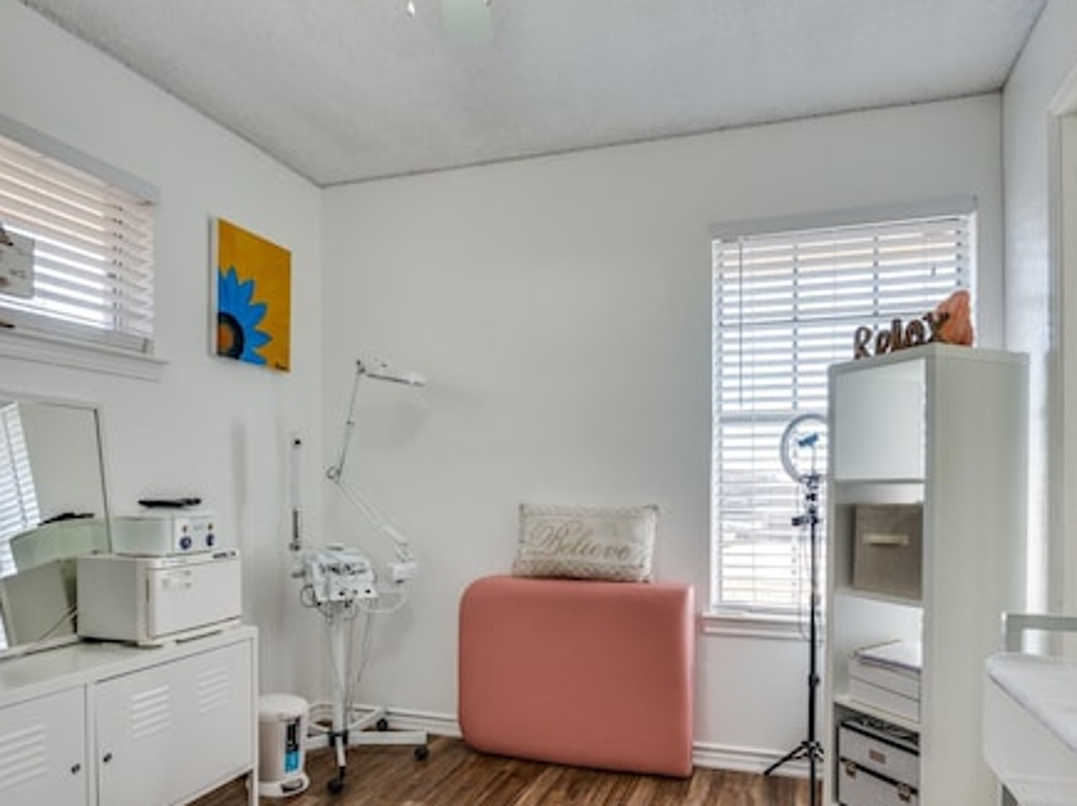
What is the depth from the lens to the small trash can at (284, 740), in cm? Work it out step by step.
Opposite edges: (283, 693), (283, 797)
Actual span across the line of sight ≈ 40.1 cm
Apparent span = 797 - 693 = 104 px
Focal length ≈ 710 px
Distance = focal length × actual span / apparent span = 710 × 40.1 / 104 = 273.8 cm
